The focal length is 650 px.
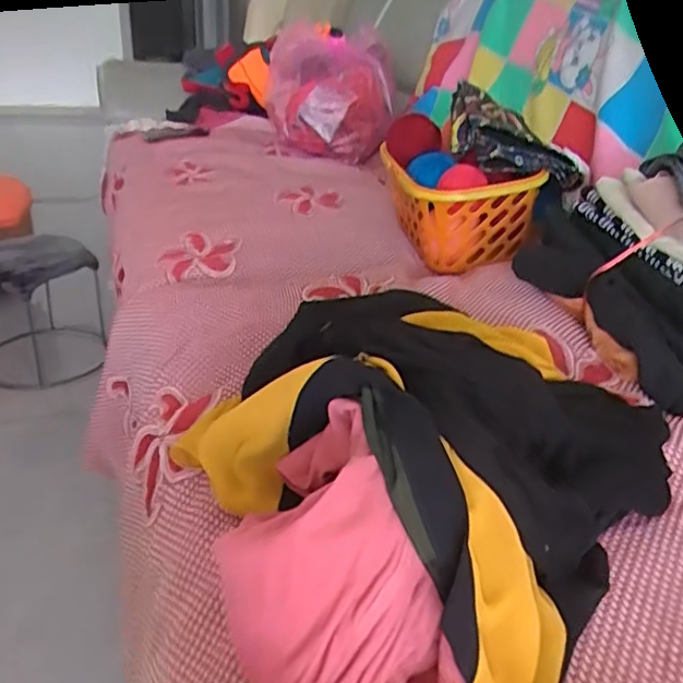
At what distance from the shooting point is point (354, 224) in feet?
3.98

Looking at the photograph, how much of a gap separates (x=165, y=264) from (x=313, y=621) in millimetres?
721

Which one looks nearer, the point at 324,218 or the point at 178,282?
the point at 178,282

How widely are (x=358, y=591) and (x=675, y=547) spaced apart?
0.26m

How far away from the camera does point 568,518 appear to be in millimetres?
401

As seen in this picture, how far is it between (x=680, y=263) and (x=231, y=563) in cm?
57.3

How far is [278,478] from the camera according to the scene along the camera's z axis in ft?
1.48

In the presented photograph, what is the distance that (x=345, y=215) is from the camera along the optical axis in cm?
122.7

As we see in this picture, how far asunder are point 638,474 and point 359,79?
1341mm

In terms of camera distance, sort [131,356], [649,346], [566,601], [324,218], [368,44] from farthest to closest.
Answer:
[368,44]
[324,218]
[131,356]
[649,346]
[566,601]

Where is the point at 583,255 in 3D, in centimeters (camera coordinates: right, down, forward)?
(29.9, -10.6, 81.0)

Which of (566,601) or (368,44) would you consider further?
(368,44)

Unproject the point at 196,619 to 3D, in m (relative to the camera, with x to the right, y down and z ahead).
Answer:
(-0.099, 0.190, 0.448)

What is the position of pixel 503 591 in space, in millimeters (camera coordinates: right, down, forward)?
(86, 133, 349)

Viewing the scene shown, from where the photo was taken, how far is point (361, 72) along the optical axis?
5.235 feet

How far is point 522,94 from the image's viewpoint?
148.7 cm

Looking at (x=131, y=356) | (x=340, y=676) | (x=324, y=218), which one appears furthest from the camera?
(x=324, y=218)

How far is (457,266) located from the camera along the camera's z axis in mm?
1022

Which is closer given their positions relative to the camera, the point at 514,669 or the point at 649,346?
the point at 514,669

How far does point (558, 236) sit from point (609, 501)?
49.5cm

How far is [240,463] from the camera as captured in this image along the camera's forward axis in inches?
18.76

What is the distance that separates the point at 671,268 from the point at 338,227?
24.74 inches

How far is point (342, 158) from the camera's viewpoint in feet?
5.24
